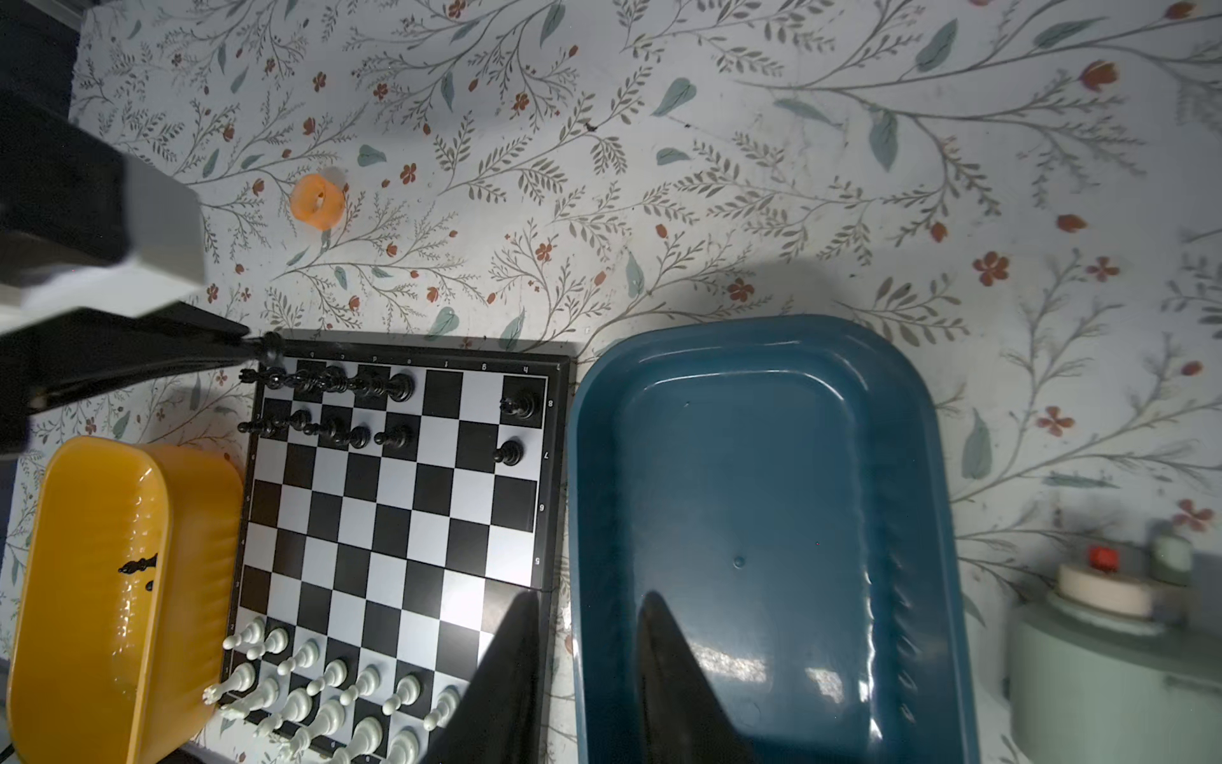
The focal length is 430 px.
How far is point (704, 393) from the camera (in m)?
0.265
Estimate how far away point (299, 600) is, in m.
0.329
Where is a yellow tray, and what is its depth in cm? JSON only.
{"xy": [116, 648], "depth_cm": 39.9}
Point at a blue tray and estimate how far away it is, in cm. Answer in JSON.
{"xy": [757, 484], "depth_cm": 25.2}
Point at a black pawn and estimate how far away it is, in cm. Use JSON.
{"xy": [506, 454], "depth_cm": 27.1}
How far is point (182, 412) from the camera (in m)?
0.410
